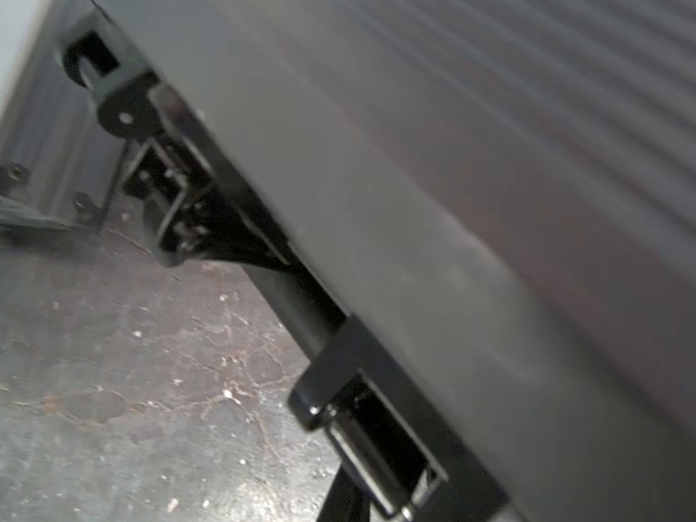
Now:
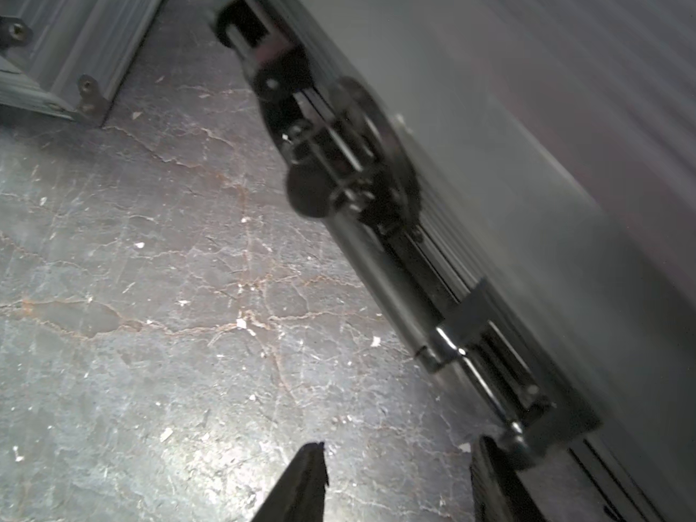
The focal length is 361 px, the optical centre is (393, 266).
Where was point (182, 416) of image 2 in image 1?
[184, 486]
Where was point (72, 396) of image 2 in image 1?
[92, 479]
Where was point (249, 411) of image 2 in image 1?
[241, 475]
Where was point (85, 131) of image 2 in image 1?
[85, 237]
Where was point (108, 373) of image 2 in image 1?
[120, 454]
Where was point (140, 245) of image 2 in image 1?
[138, 334]
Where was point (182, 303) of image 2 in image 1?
[177, 382]
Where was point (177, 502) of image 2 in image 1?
out of view
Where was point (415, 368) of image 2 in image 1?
hidden
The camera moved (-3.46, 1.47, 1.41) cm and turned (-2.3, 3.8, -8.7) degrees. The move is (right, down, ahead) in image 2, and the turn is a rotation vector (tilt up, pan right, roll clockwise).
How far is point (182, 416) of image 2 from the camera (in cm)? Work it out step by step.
Match in image 1: (184, 486)
Lens distortion: small, but non-square pixels can throw off triangulation
Depth by eye ≈ 16.2 cm
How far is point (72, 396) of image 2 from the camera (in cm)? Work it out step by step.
Match in image 1: (92, 479)
Lens distortion: small, but non-square pixels can throw off triangulation
Depth by eye ≈ 17.1 cm
